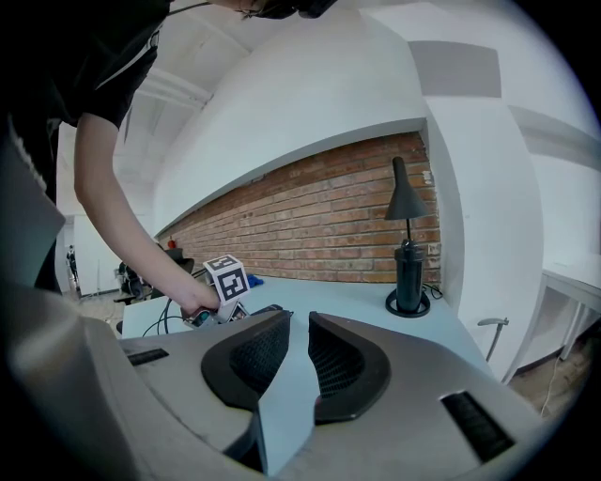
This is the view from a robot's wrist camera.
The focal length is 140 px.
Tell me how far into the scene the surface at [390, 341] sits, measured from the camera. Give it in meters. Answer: Maybe 0.058 m.
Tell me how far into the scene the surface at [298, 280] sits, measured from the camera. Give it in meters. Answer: Maybe 0.799 m.
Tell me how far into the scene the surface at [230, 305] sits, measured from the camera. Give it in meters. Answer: Maybe 0.244 m.
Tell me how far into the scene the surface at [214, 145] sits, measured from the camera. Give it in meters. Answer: Maybe 0.962 m.
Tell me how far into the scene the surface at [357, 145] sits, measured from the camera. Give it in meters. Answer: Maybe 0.607 m.
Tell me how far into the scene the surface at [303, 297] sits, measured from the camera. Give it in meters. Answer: Maybe 0.576 m.
